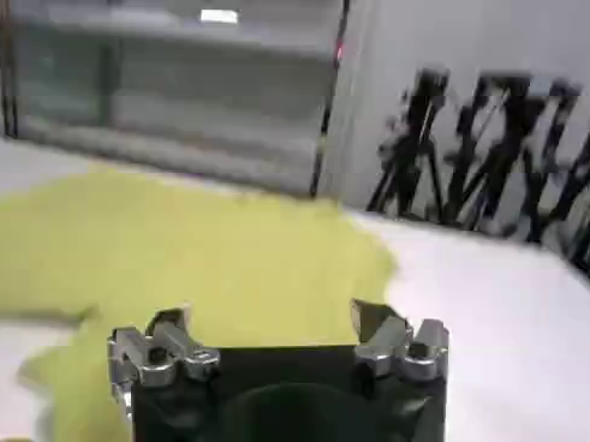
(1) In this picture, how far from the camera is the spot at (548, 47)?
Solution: 1.421 m
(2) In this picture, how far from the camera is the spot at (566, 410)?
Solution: 0.297 m
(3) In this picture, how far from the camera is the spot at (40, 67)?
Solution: 1.486 m
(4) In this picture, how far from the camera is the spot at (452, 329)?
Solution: 0.375 m
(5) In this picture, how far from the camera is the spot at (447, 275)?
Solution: 0.492 m
